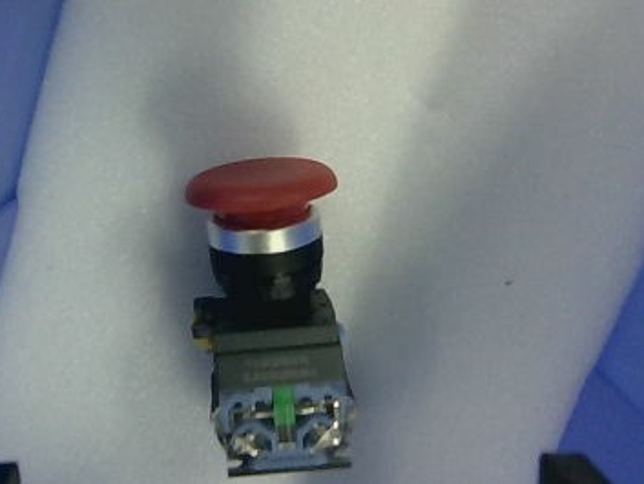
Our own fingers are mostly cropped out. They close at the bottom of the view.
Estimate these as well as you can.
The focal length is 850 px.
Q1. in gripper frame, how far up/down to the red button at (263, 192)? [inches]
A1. Up by 1.9 inches.

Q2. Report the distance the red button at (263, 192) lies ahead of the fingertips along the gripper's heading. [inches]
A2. 1.9 inches.

